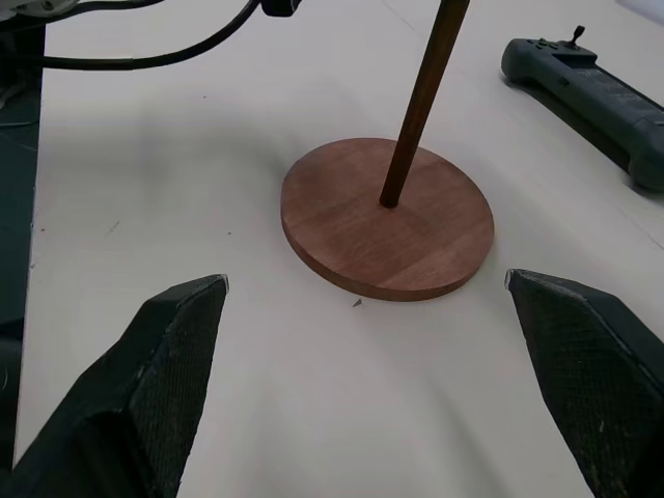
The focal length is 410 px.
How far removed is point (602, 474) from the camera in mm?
68

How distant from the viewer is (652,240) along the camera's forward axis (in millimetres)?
288

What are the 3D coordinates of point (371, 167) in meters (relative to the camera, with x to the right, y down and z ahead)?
(0.032, -0.057, 0.289)

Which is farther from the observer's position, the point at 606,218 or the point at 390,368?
the point at 606,218

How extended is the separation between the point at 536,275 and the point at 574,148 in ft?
1.072

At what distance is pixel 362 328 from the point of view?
8.57 inches

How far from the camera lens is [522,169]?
325 mm

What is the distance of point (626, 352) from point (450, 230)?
198 millimetres

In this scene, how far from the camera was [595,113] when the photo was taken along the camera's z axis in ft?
1.154

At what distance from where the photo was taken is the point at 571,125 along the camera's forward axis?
38.1cm

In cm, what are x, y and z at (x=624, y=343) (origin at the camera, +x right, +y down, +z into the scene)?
(4.8, 1.5, 6.5)

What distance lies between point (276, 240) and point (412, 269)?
83 millimetres

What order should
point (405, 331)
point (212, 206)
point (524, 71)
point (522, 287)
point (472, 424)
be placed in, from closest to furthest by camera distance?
point (522, 287)
point (472, 424)
point (405, 331)
point (212, 206)
point (524, 71)

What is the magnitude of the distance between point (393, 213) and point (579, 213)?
0.147 meters

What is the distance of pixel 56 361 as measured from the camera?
19.0 centimetres

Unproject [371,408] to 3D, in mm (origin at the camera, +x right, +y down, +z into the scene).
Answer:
(21, 74, 189)

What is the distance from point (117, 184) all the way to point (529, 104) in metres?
0.376

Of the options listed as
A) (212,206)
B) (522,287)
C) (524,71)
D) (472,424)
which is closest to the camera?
(522,287)

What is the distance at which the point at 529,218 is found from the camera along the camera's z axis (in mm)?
288

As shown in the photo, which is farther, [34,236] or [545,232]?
[545,232]

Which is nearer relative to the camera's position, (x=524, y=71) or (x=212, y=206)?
(x=212, y=206)

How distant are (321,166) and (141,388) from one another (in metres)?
0.238

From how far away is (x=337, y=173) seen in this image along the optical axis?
0.281 metres
